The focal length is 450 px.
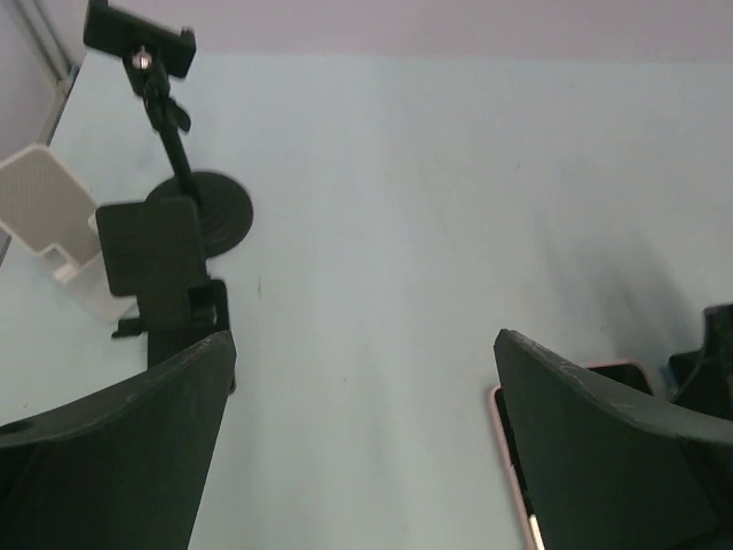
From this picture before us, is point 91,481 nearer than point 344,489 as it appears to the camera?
Yes

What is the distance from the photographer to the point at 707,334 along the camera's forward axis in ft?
1.075

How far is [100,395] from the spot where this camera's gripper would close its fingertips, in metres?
0.079

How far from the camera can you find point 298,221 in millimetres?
478

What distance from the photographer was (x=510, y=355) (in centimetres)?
13.3

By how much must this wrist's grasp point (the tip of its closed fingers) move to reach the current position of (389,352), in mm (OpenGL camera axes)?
(20, -49, -257)

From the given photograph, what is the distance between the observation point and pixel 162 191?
46.8cm

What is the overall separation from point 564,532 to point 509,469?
28.6 centimetres

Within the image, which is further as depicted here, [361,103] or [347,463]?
[361,103]

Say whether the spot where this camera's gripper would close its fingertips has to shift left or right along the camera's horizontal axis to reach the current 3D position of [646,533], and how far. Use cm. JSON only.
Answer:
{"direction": "right", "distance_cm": 4.6}

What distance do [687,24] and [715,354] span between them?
583mm

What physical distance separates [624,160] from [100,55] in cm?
71.0

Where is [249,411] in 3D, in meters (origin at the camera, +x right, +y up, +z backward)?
(-0.101, -0.111, -0.370)

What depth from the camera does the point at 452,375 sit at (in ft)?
1.310

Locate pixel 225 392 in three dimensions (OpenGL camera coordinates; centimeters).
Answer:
(-4.5, -3.5, -13.9)

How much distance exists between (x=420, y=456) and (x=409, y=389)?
0.056m

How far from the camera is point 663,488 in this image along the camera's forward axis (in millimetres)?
64

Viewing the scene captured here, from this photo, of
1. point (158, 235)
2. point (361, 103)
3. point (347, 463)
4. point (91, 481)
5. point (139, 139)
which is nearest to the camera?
point (91, 481)

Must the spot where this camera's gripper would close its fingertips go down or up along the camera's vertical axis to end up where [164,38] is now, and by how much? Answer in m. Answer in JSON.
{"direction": "up", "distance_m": 0.199}

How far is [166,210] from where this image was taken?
323mm

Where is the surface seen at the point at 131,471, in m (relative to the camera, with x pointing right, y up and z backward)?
(-0.046, -0.037, -0.085)

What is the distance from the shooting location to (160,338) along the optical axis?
0.390 meters

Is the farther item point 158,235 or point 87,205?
point 87,205

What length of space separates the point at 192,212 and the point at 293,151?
23.3 centimetres

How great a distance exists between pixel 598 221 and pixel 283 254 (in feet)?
1.163

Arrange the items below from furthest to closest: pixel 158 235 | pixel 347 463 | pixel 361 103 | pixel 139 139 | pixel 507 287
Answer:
pixel 361 103 → pixel 139 139 → pixel 507 287 → pixel 347 463 → pixel 158 235

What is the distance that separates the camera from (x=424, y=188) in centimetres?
51.7
